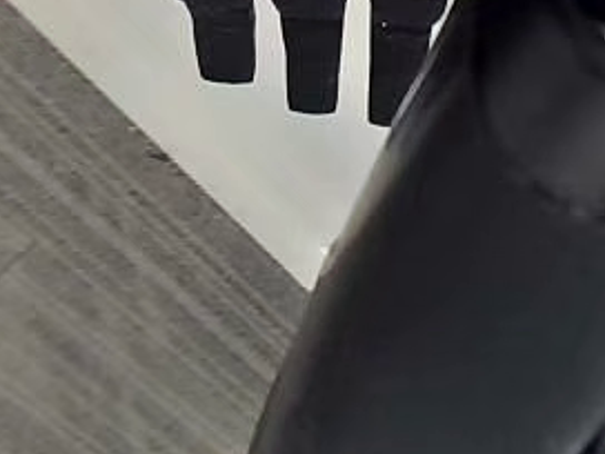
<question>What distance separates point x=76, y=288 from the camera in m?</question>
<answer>0.696m</answer>
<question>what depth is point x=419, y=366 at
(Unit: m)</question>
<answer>0.066m</answer>
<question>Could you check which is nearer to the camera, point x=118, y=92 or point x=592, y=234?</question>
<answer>Point x=592, y=234</answer>
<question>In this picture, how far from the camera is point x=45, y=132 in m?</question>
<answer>0.700m</answer>
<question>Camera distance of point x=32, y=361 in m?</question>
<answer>0.670m</answer>
